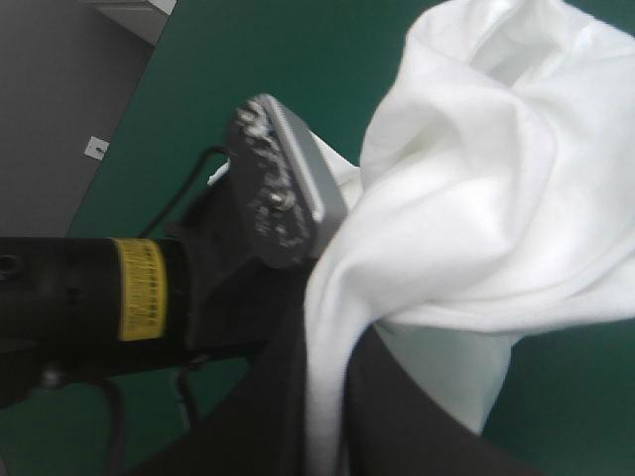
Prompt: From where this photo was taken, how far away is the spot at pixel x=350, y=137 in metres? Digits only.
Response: 0.418

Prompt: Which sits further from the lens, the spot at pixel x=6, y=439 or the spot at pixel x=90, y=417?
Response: spot at pixel x=6, y=439

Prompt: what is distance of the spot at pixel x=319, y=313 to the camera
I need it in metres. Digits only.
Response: 0.102

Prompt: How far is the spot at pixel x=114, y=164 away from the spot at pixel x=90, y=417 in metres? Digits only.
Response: 0.325

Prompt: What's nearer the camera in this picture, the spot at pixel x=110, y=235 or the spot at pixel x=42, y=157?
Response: spot at pixel x=110, y=235

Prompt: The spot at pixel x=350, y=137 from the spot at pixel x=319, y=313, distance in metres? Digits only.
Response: 0.329

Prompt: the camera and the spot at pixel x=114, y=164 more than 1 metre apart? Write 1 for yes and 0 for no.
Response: 0

